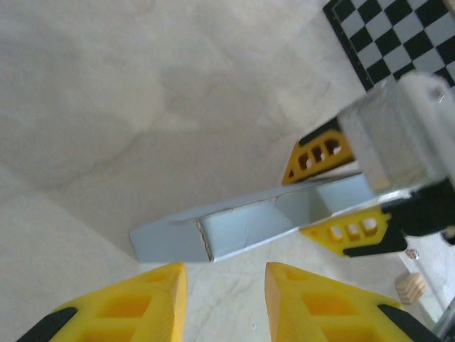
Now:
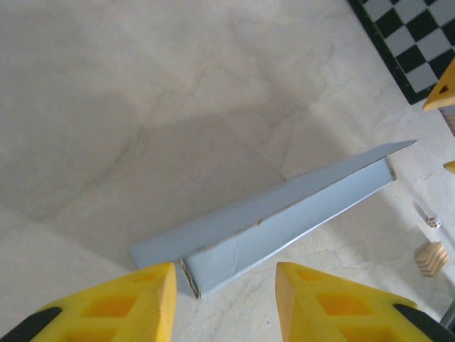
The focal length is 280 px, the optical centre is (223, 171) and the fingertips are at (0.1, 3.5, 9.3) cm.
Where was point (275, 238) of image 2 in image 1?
[281, 221]
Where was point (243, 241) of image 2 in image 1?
[254, 216]
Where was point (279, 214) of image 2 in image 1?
[290, 197]
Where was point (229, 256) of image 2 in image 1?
[241, 228]
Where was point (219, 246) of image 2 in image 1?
[234, 213]
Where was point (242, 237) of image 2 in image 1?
[254, 211]
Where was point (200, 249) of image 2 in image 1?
[217, 212]
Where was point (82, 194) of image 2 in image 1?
[91, 172]
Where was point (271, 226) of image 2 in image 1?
[280, 208]
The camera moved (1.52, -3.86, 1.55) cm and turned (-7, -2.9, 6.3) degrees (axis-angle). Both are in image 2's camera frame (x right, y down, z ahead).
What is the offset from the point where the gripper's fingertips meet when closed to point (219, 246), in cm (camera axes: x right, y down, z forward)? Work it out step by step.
In image 1: (234, 213)
Lens distortion: small
With the camera's turn undone = (234, 213) rotated by (7, 2.9, -6.3) degrees = (251, 176)
Disparity in y = 176 - 246 = -70 px
Pixels from centre = 176 - 171 = 5 px
Depth = (focal length * move down - pixels from centre * move ahead) / disparity = (280 * (-3.86) - 5 * 1.55) / (-70) = (-1080.8 - 7.75) / (-70) = -1088.55 / (-70) = 15.6 cm
Right of the camera = (x - centre x) * depth / focal length = (219 - 223) * 15.6 / 280 = -0.2 cm
Down from the camera = (y - centre y) * depth / focal length = (246 - 171) * 15.6 / 280 = 4.2 cm
From the fingertips = (right, down, depth) - fingertips = (-0.2, 4.2, 15.6) - (0.1, 3.5, 9.3) = (-0.3, 0.7, 6.3) cm
Would the fingertips close on that exact spot? no
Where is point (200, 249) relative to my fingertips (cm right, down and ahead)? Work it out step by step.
In image 1: (217, 212)
Lens distortion: small
With the camera's turn undone = (217, 212) rotated by (7, 2.9, -6.3) degrees = (234, 177)
Disparity in y = 177 - 249 = -72 px
Pixels from centre = 177 - 171 = 6 px
Depth = (focal length * move down - pixels from centre * move ahead) / disparity = (280 * (-3.86) - 6 * 1.55) / (-72) = (-1080.8 - 9.3) / (-72) = -1090.1 / (-72) = 15.1 cm
Right of the camera = (x - centre x) * depth / focal length = (200 - 223) * 15.1 / 280 = -1.2 cm
Down from the camera = (y - centre y) * depth / focal length = (249 - 171) * 15.1 / 280 = 4.2 cm
From the fingertips = (right, down, depth) - fingertips = (-1.2, 4.2, 15.1) - (0.1, 3.5, 9.3) = (-1.3, 0.7, 5.8) cm
Would the fingertips close on that exact spot? no
